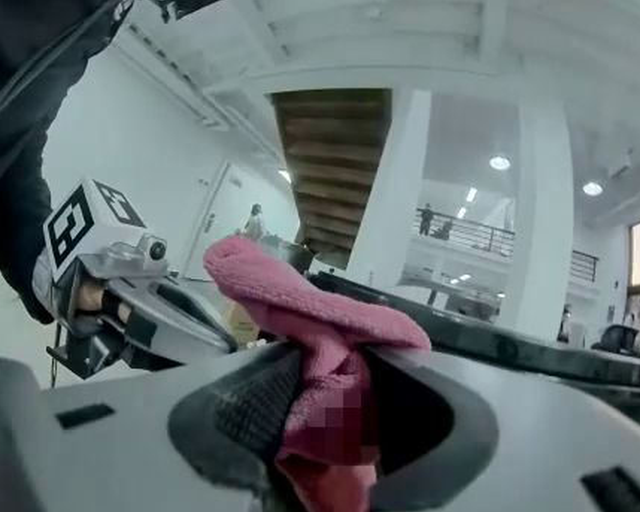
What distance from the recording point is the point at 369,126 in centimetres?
199.9

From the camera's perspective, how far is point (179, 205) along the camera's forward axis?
2.946 meters

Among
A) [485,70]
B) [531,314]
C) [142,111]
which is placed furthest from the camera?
[142,111]

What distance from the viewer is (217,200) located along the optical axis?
343.7 cm

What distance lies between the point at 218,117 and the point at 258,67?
131.8cm

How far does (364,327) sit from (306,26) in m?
2.282

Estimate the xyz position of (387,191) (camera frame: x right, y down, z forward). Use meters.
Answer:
(0.414, -0.394, 1.318)

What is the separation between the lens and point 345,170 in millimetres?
2471

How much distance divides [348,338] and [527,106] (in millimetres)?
1881

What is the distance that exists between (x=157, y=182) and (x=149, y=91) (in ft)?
3.777

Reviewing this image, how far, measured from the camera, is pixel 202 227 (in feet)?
11.093

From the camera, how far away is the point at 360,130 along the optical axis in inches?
82.31

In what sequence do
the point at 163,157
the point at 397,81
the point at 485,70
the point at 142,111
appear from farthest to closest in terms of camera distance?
the point at 163,157 → the point at 142,111 → the point at 397,81 → the point at 485,70

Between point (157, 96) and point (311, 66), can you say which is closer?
point (311, 66)

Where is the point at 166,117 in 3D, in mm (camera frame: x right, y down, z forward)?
(-1990, -1716, 2264)

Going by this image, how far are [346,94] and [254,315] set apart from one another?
2.306 meters

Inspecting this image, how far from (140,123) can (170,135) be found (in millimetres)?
439

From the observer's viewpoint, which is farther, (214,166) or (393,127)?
(214,166)

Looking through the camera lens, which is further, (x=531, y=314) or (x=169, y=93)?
(x=169, y=93)

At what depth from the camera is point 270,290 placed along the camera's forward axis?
101mm

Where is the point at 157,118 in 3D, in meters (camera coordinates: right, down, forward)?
(-2.055, -1.653, 2.178)

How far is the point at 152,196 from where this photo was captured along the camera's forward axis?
2.539 m

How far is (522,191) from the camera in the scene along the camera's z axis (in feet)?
3.217
